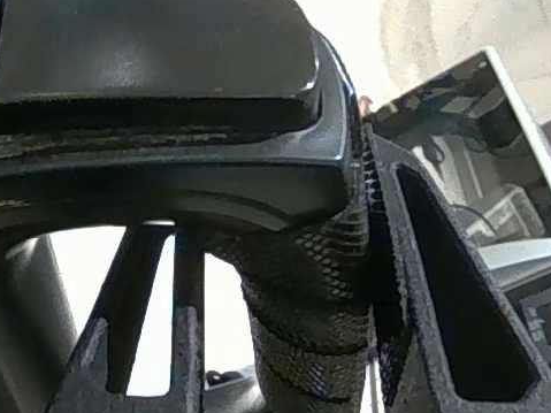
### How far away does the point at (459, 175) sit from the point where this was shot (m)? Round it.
0.71 meters

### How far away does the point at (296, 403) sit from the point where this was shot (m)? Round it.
0.13 meters

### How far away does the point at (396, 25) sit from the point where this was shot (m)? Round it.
1.55 meters

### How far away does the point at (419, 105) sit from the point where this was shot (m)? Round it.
0.85 meters

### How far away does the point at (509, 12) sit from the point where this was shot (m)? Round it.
1.53 meters

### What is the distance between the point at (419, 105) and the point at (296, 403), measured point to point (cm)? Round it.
75 centimeters

